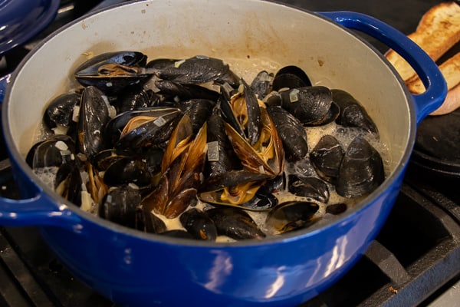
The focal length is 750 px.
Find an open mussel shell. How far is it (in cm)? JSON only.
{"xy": [198, 71], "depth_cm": 58.8}
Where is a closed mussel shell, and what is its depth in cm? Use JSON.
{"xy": [359, 170], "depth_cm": 52.1}
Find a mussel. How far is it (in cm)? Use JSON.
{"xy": [179, 171], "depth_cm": 49.6}
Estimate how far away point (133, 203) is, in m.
0.474
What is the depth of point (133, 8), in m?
0.594
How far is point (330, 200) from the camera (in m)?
0.524
